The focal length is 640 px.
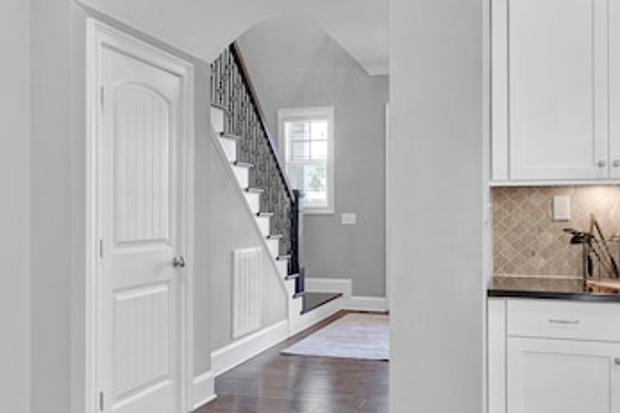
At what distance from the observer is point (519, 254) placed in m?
3.29

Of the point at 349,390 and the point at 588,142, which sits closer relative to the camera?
the point at 588,142

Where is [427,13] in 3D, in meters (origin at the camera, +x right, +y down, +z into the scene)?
(0.46, -0.76, 2.54)

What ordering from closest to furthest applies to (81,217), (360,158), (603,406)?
(603,406) < (81,217) < (360,158)

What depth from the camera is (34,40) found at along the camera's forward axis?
10.2 ft

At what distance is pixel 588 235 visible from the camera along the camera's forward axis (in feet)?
9.89

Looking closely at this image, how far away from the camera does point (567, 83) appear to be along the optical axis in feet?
9.31

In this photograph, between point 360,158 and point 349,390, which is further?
point 360,158

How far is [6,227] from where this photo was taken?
9.66ft

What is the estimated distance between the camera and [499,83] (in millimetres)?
2912

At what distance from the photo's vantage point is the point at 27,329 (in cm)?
306

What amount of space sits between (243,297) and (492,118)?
2.98m

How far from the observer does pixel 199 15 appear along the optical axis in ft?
12.1

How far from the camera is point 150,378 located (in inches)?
144

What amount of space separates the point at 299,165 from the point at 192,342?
4589mm

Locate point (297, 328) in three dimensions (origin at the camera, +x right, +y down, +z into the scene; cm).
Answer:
(-13, 124, 654)

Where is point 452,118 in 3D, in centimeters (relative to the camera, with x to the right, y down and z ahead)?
(55, -34, 250)

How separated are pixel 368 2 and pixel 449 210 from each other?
167 centimetres

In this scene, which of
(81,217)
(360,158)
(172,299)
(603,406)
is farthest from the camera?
(360,158)

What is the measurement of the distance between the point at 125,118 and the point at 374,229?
486cm

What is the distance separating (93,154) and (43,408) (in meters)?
1.23

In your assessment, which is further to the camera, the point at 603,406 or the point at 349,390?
the point at 349,390

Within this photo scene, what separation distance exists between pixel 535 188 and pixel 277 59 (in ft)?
18.5
